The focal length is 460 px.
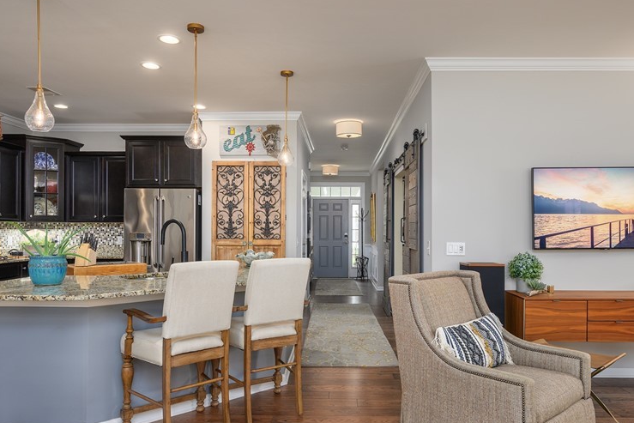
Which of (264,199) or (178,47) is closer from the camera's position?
(178,47)

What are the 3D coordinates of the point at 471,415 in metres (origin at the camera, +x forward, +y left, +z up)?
(2.16, -0.74, -0.98)

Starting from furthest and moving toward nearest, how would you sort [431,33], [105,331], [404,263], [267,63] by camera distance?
[404,263], [267,63], [431,33], [105,331]

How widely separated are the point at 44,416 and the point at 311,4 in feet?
9.91

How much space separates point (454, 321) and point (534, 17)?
217cm

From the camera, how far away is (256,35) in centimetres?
358

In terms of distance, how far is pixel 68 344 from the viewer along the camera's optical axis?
8.90 feet

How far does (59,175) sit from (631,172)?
641 cm

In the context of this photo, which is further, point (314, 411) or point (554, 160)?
point (554, 160)

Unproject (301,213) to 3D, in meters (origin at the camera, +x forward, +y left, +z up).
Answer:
(6.55, 0.21, -0.03)

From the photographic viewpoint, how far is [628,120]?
396cm

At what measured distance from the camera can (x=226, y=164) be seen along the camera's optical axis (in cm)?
597

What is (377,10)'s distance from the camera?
3.15m

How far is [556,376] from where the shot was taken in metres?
2.36

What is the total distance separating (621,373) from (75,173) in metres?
6.54

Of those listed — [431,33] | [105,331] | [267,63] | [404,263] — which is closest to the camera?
[105,331]

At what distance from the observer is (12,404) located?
2.72 meters

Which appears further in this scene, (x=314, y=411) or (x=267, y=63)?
(x=267, y=63)

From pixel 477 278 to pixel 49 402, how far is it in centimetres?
268

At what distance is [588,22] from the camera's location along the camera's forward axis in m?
3.30

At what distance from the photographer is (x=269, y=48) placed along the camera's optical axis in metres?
3.82

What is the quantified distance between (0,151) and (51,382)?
13.0ft

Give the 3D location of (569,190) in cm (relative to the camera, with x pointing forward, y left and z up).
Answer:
(387, -213, 17)
